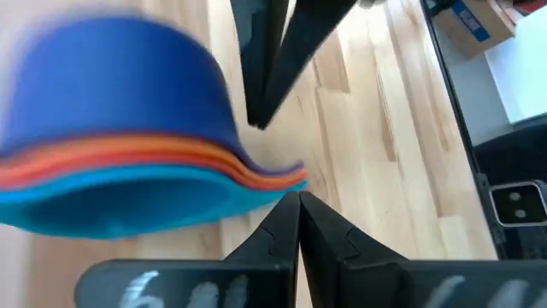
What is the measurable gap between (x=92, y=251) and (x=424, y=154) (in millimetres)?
294

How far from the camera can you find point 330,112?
0.235 metres

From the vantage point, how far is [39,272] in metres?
0.117

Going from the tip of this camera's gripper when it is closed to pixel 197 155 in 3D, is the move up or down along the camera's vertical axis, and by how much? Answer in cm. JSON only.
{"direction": "up", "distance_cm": 1.9}

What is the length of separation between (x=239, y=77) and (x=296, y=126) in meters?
0.055

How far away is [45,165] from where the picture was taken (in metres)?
0.067

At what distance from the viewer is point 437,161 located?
0.983ft

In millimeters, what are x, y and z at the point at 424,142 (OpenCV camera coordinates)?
(160, -15, 296)

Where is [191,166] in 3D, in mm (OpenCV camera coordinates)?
(-25, 3, 83)

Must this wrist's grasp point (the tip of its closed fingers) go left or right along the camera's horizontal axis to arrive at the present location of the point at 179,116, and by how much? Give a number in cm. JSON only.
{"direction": "left", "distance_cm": 3.9}

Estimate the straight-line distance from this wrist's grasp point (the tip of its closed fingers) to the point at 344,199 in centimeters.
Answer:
11.6

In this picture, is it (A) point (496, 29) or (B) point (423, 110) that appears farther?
(A) point (496, 29)

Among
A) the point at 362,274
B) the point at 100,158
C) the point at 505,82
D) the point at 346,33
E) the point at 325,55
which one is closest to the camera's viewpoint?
the point at 362,274

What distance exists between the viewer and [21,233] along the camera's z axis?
0.117m

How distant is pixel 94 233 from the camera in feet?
0.370

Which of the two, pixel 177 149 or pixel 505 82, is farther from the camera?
pixel 505 82

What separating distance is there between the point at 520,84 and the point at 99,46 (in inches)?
145.94

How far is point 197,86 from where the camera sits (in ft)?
0.314

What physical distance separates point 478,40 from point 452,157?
308.9 cm

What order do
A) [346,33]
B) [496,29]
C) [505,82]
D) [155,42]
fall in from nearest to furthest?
[155,42] < [346,33] < [496,29] < [505,82]

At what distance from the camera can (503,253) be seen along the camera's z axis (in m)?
0.312

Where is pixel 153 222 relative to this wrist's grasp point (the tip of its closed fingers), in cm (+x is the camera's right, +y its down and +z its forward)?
(-6.6, 1.2, 1.8)

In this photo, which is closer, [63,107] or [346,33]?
[63,107]

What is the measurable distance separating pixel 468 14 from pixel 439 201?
2.978m

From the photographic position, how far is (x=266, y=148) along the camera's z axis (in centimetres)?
19.2

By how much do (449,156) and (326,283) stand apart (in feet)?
1.016

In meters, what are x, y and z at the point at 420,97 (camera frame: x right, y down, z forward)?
(0.167, -0.067, 0.318)
